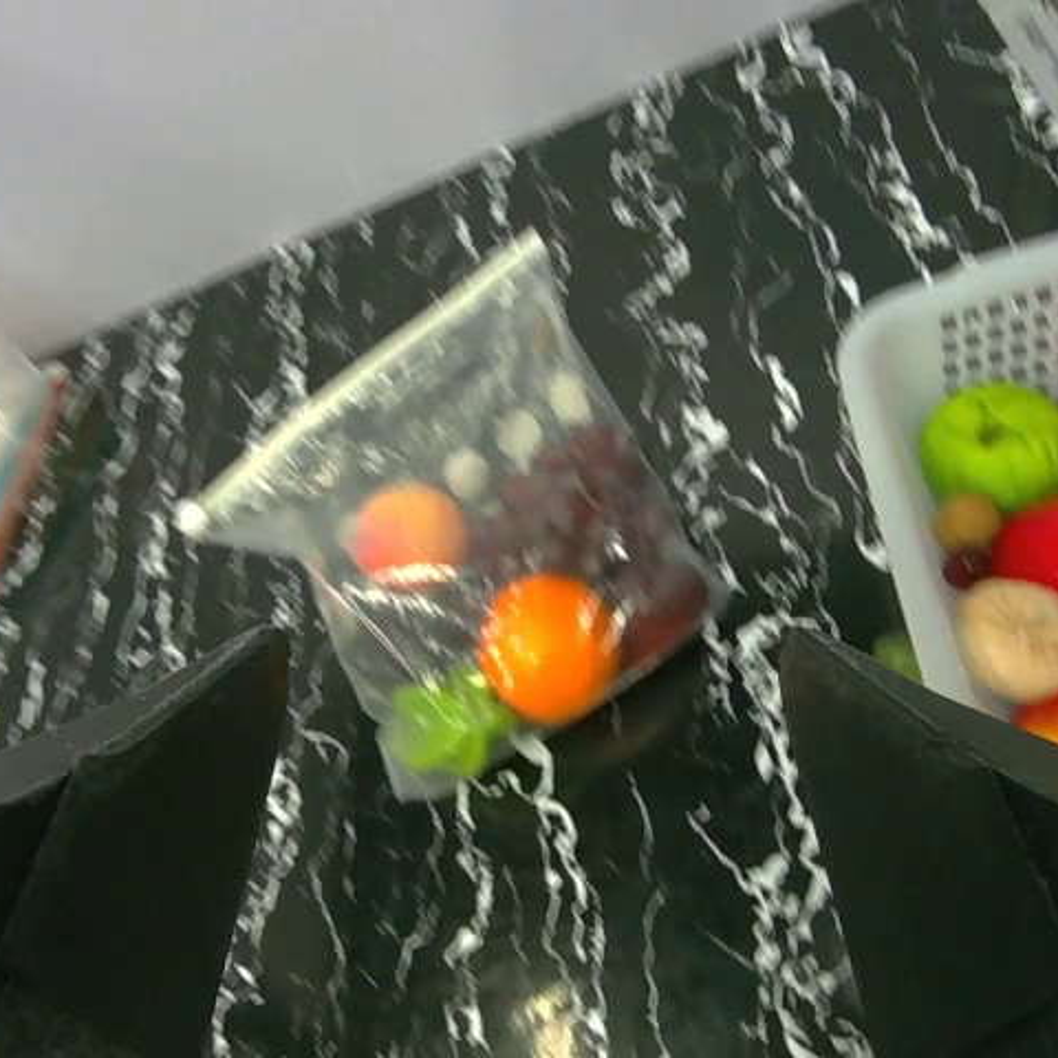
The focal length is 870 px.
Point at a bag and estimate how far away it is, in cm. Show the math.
Pixel: (472, 508)
Opposite edges: (348, 368), (604, 699)
Apparent size = √((604 - 348)² + (699 - 368)²) = 418 px
Real size ≈ 23.9 cm
Depth = focal length × real size / apparent size = 870 × 23.9 / 418 = 49.7 cm
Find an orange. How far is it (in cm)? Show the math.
Pixel: (549, 651)
Opposite edges: (549, 574), (549, 724)
Apparent size = 724 - 574 = 150 px
Real size ≈ 7.7 cm
Depth = focal length × real size / apparent size = 870 × 7.7 / 150 = 44.7 cm
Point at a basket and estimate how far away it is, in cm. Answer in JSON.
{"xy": [1026, 314], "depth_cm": 39.4}
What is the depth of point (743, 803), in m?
0.431
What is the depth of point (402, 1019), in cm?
44.9
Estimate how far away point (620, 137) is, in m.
0.696
